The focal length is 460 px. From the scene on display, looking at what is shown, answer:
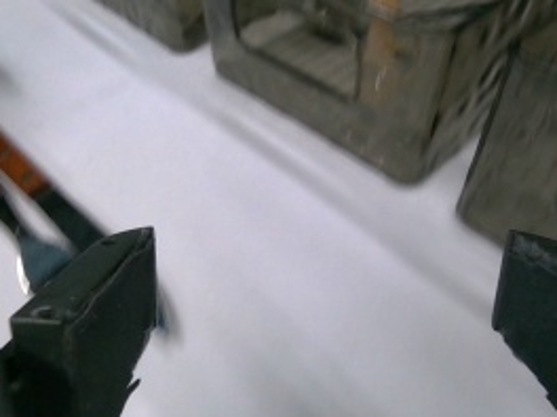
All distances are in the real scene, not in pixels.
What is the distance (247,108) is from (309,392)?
16.0 centimetres

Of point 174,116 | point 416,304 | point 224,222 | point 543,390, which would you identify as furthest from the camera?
point 174,116

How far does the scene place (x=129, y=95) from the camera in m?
0.28

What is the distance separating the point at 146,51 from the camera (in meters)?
0.31

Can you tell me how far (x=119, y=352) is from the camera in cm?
7.6

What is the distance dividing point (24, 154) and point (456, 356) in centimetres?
23.2

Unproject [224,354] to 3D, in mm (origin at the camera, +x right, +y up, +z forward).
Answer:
(-19, -53, 164)

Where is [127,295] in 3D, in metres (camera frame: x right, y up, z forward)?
(-0.026, -0.015, 0.079)

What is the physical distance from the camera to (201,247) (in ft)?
0.64

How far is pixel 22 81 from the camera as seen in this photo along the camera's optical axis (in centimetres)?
29.7

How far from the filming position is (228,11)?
0.23m

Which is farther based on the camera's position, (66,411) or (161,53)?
(161,53)

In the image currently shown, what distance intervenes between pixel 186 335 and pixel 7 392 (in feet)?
0.39

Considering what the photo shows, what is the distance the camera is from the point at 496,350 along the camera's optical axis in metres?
0.16

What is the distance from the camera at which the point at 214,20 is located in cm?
24.9

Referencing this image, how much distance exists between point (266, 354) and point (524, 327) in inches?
3.75

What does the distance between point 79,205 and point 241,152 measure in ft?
0.27

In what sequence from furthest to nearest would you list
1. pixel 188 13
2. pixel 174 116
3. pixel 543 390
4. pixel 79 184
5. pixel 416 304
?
pixel 188 13
pixel 174 116
pixel 79 184
pixel 416 304
pixel 543 390

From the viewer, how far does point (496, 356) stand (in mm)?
155

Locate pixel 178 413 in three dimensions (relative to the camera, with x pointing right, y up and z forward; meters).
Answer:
(-0.033, -0.069, 0.151)

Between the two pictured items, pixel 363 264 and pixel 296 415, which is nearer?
pixel 296 415

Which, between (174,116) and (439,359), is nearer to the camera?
(439,359)

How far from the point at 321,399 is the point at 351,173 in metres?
0.11
